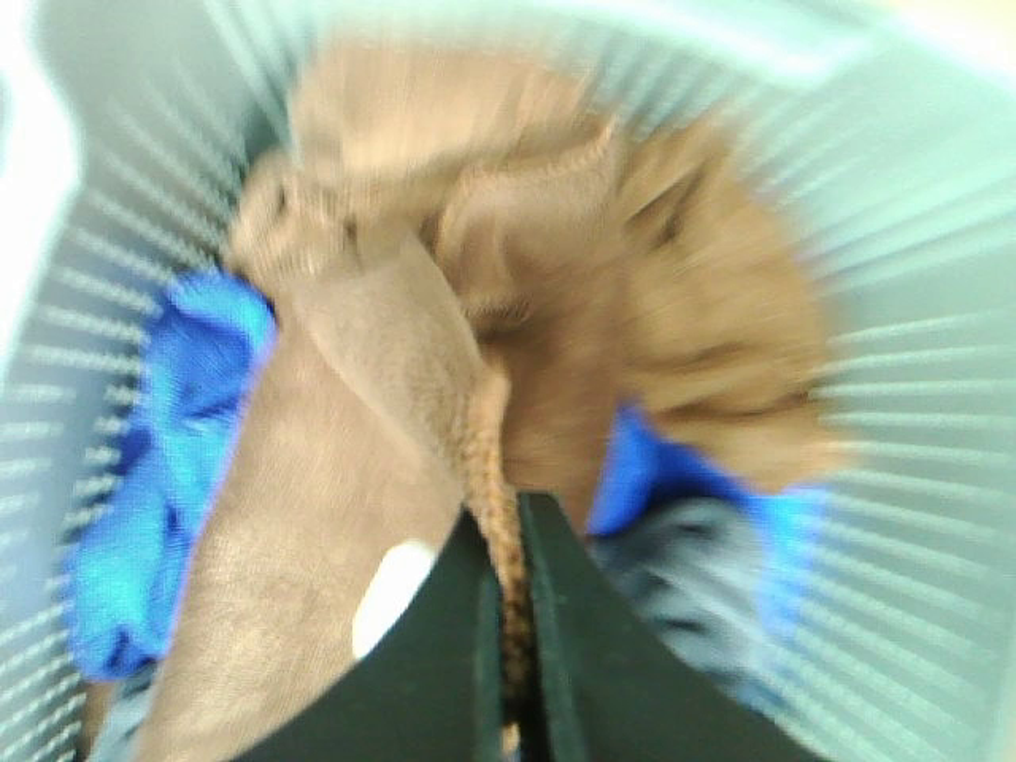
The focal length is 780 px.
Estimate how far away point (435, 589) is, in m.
0.088
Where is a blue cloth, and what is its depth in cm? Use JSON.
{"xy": [213, 329], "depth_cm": 29.4}
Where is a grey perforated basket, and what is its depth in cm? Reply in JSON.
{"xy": [877, 138], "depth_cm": 25.4}
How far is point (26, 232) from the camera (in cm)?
19.6
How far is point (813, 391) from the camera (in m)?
0.314
